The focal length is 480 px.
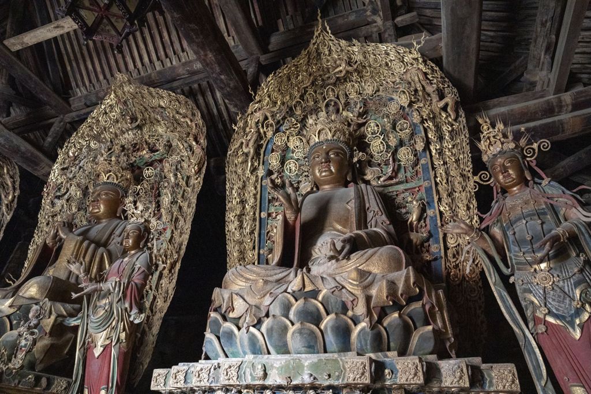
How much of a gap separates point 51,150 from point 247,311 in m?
4.03

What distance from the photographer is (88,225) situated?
4812 mm

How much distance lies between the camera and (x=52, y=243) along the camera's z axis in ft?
15.0

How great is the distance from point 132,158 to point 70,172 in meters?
0.69

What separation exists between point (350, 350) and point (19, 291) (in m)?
2.98

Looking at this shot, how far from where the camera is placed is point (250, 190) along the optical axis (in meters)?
4.36

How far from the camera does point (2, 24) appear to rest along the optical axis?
5.74m

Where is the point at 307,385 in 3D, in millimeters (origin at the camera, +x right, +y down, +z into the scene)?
(68, 1032, 2617)

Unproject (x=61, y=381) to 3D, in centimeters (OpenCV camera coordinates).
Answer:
(-185, 146, 379)

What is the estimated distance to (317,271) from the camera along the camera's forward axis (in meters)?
3.11

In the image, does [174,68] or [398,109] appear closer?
[398,109]

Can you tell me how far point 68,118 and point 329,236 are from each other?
150 inches

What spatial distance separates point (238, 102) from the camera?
15.5ft

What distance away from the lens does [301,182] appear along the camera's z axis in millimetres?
4418

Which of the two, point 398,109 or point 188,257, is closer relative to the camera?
point 398,109

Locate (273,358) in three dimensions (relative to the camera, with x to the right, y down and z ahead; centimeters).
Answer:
(-12, 93, 275)

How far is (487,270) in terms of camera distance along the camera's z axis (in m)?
3.16

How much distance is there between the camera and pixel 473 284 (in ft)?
10.9

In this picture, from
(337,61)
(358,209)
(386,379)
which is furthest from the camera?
(337,61)

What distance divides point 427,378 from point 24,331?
122 inches

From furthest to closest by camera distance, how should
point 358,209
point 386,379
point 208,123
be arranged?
point 208,123
point 358,209
point 386,379

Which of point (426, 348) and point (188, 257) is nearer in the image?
point (426, 348)

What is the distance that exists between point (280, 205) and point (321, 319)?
158cm
